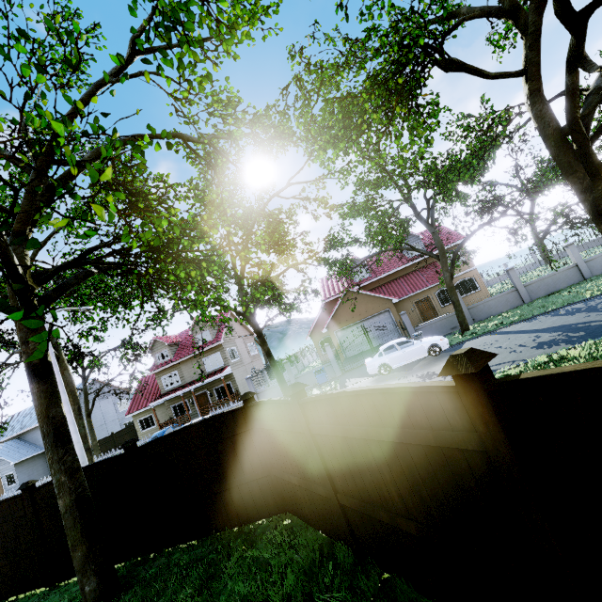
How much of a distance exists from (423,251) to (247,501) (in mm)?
17570

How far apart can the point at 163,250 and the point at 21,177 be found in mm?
8929

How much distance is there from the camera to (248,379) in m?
23.3

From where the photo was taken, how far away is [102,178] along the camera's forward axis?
96.5 inches

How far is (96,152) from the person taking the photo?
9.16 m

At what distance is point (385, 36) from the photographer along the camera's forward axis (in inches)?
248

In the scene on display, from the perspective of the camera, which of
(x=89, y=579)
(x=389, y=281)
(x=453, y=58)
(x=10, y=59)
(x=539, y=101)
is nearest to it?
(x=10, y=59)

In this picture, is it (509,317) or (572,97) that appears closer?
(572,97)

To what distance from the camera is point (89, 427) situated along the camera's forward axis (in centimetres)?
2945

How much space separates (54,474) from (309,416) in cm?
579

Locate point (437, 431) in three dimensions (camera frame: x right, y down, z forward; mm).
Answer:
(1180, 1123, 2596)

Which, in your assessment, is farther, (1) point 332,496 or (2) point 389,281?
(2) point 389,281

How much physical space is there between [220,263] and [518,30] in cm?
938

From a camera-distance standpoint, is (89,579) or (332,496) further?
(89,579)

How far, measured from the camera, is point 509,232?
18.6 m

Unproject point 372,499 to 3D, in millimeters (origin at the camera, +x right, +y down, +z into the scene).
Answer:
(878, 2428, 3674)

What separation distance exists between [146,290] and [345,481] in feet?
45.4

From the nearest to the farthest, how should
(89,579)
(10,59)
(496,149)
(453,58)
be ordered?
1. (10,59)
2. (89,579)
3. (453,58)
4. (496,149)

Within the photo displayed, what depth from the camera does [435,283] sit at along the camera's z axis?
1109 inches

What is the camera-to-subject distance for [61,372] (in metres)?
23.7

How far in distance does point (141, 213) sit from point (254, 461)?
8.62m

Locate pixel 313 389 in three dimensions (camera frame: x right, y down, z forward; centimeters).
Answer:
(86, 605, 2050)

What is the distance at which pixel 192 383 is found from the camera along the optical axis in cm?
2812
